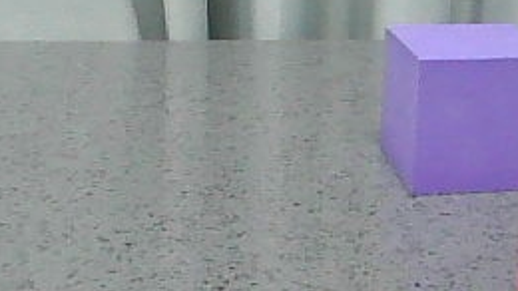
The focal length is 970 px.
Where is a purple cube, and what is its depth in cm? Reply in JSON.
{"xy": [473, 88], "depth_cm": 39.8}
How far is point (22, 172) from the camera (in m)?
0.427
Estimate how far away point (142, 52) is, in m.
0.616
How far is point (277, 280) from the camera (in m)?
0.339
